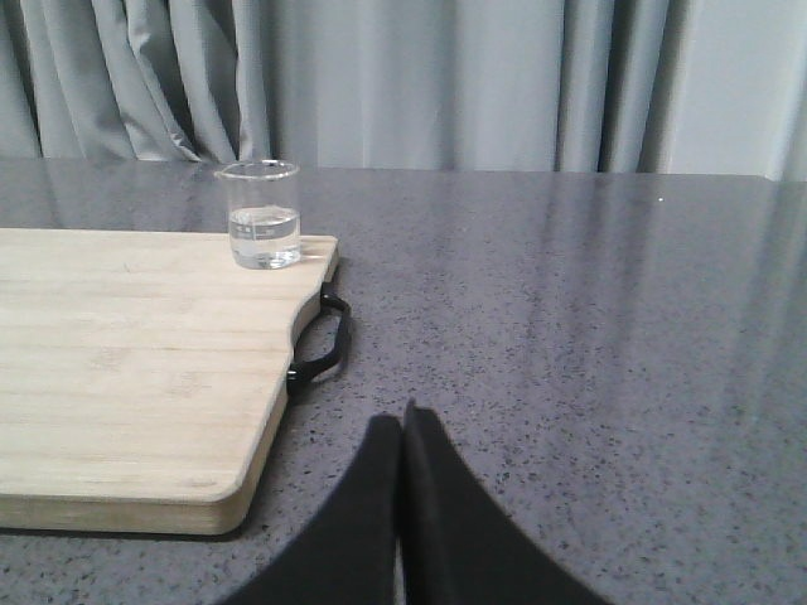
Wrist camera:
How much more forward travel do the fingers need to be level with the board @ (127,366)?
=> Around 153 millimetres
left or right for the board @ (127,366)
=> Left
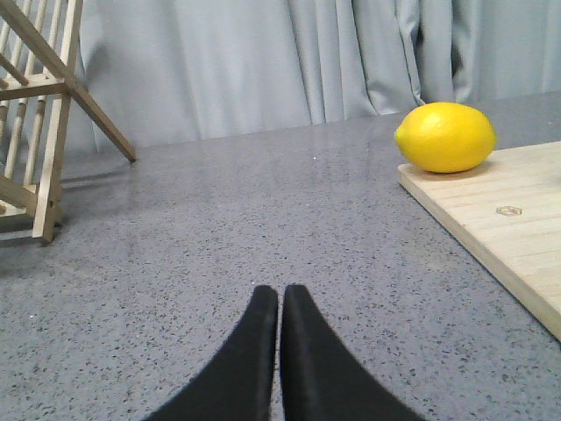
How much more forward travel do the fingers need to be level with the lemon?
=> Around 263 millimetres
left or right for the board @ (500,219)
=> Right
